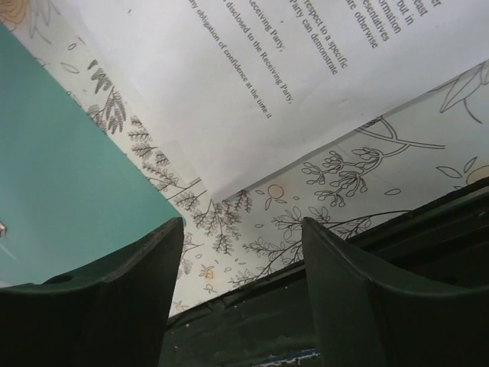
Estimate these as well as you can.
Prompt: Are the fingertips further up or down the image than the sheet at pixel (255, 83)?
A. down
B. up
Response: A. down

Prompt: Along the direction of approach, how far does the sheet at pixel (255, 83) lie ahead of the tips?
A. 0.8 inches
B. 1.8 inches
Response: B. 1.8 inches

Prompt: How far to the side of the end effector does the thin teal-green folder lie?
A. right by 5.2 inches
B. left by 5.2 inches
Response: B. left by 5.2 inches

